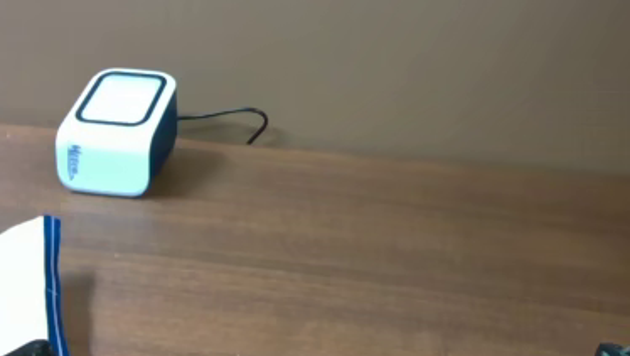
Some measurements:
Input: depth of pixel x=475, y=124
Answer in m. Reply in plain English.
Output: The range from the camera to pixel x=475, y=124 is 0.610 metres.
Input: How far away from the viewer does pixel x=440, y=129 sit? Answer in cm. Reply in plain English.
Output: Relative to the camera, pixel x=440, y=129 sits at a depth of 61.6 centimetres.
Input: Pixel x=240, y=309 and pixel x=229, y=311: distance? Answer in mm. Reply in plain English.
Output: Straight-line distance, pixel x=240, y=309 to pixel x=229, y=311: 7 millimetres.
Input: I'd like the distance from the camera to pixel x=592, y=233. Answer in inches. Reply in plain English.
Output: Relative to the camera, pixel x=592, y=233 sits at a depth of 19.5 inches.
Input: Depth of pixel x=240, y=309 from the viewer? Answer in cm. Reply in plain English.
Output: The camera is separated from pixel x=240, y=309 by 38.4 centimetres.
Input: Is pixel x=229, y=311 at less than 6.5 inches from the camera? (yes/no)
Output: no
